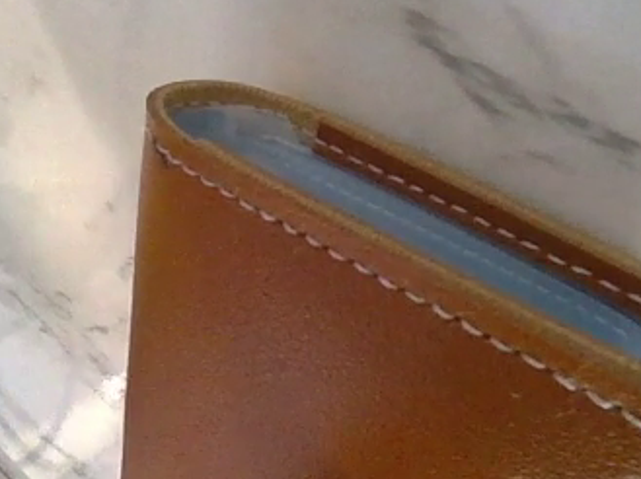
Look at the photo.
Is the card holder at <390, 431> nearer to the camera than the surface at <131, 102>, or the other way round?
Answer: The card holder at <390, 431>, by the look of it.
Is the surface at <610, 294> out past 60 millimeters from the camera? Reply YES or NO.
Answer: YES.
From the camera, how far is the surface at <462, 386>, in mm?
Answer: About 72 millimeters from the camera.
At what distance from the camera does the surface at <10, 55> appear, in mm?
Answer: The depth is 159 millimeters.
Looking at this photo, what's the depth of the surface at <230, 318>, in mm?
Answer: I'd estimate 90 millimeters.
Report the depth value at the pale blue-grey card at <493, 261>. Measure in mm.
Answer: The camera is 81 millimeters from the pale blue-grey card at <493, 261>.
